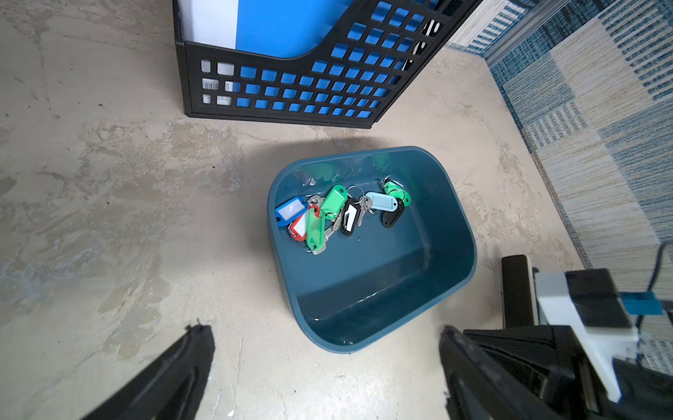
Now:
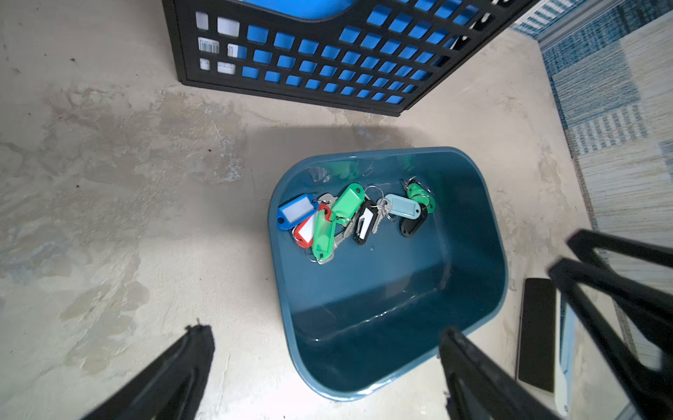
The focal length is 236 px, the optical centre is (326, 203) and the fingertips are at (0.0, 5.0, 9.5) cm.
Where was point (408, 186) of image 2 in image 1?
[384, 184]
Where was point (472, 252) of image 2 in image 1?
[446, 237]
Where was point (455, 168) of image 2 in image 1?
[421, 165]
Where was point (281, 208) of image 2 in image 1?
[277, 209]
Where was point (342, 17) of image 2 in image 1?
[312, 54]
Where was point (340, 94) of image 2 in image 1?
[318, 113]
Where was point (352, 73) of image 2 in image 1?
[325, 96]
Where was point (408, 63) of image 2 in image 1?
[369, 83]
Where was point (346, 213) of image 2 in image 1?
[333, 210]
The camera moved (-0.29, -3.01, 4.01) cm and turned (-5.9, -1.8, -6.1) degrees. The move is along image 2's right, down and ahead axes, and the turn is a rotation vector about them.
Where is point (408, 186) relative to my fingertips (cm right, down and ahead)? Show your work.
Match in image 1: (384, 184)
Lens distortion: small
With the camera's turn undone = (384, 184) rotated by (5.9, 1.8, 6.1) degrees = (396, 166)
Disparity in y = 166 - 186 = -20 px
Pixels from centre = 166 - 203 = -37 px
Depth = (focal length × move down - pixels from centre × move ahead) / disparity = (236 × (-3.01) - (-37) × 4.01) / (-20) = (-710.36 - (-148.37)) / (-20) = -561.99 / (-20) = 28.1 cm
Right of the camera = (x - centre x) × depth / focal length = (408 - 326) × 28.1 / 236 = 9.8 cm
Down from the camera = (y - centre y) × depth / focal length = (186 - 203) × 28.1 / 236 = -2.0 cm
Offset = (right, down, depth) - fingertips = (9.8, -2.0, 28.1) - (0.0, 5.0, 9.5) = (9.8, -7.0, 18.6) cm
Between the fingers? no
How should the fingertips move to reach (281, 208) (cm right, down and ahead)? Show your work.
Match in image 1: (277, 209)
Lens distortion: small
With the camera's turn undone = (277, 209) rotated by (5.9, 1.8, 6.1) degrees = (285, 180)
Disparity in y = 180 - 208 = -28 px
Pixels from centre = 180 - 203 = -23 px
Depth = (focal length × move down - pixels from centre × move ahead) / disparity = (236 × (-3.01) - (-23) × 4.01) / (-28) = (-710.36 - (-92.23)) / (-28) = -618.13 / (-28) = 22.1 cm
Right of the camera = (x - centre x) × depth / focal length = (281 - 326) × 22.1 / 236 = -4.2 cm
Down from the camera = (y - centre y) × depth / focal length = (208 - 203) × 22.1 / 236 = 0.5 cm
Offset = (right, down, depth) - fingertips = (-4.2, 0.5, 22.1) - (0.0, 5.0, 9.5) = (-4.2, -4.5, 12.6) cm
Between the fingers? no
